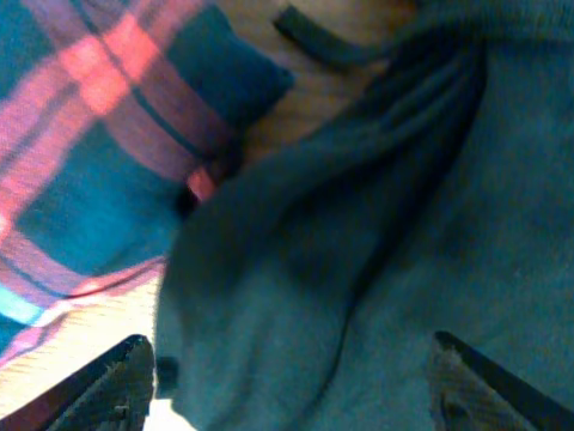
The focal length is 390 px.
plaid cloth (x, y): x=29, y=180
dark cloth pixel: x=434, y=216
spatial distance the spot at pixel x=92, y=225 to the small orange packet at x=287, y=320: Small orange packet not visible
